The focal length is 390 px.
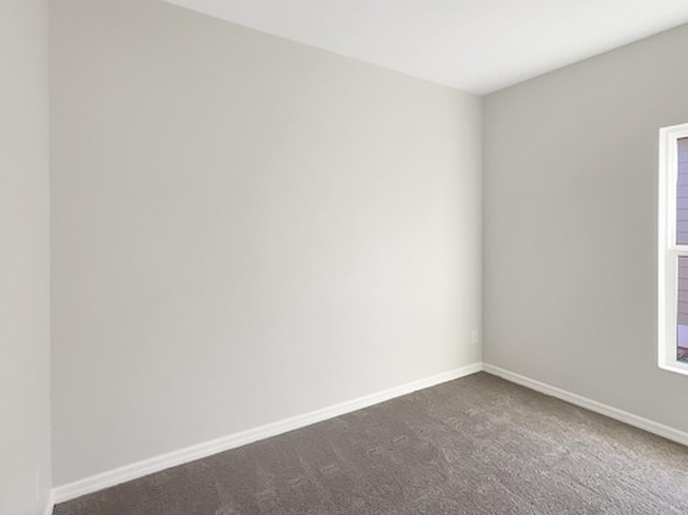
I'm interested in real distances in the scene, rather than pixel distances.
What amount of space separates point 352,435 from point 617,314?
207cm

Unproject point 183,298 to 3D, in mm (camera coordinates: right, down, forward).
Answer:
(-914, 237, 2369)

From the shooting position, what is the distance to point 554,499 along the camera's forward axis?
1.93 metres

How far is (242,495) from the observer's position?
208 centimetres

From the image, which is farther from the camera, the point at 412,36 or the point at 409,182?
the point at 409,182

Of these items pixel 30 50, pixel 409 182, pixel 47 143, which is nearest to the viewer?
pixel 30 50

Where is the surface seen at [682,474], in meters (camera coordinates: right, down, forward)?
(1.92, 1.22, 2.05)

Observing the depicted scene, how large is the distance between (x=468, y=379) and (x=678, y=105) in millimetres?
2608

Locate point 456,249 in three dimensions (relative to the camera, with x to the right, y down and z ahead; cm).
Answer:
(106, -7, 357)

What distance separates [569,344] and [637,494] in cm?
123

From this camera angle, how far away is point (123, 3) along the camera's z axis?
220cm

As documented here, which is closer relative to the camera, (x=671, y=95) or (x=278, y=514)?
(x=278, y=514)

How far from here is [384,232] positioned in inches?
123

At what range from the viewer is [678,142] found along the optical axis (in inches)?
96.7

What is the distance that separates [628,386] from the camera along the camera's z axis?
8.60 feet

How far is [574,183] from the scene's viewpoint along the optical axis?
2918 millimetres

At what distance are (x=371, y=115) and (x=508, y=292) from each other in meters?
1.97

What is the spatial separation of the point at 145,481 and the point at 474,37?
10.9ft

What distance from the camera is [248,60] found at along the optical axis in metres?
2.53

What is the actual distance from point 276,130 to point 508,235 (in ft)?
7.21

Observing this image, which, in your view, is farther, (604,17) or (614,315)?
(614,315)

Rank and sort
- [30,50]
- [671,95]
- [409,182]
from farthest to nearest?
1. [409,182]
2. [671,95]
3. [30,50]

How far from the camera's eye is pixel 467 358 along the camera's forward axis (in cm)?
368
